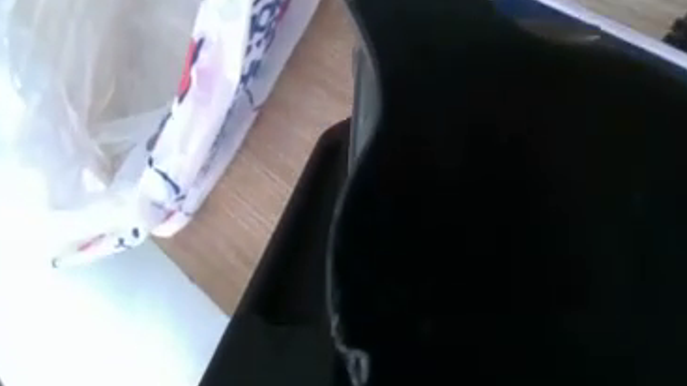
How far away does the spot at x=124, y=375 sit from the point where this was shot, in centimeters?
161.1 cm.
How far away from the viewer does the spot at x=29, y=105 sit, in centimeters?
36.2 cm.
Taking 260 cm as the threshold, is the spot at x=165, y=368 beyond it from the camera?
No.
Let me know the depth of the spot at x=111, y=180. Measure in centimeters.
39.5 cm.
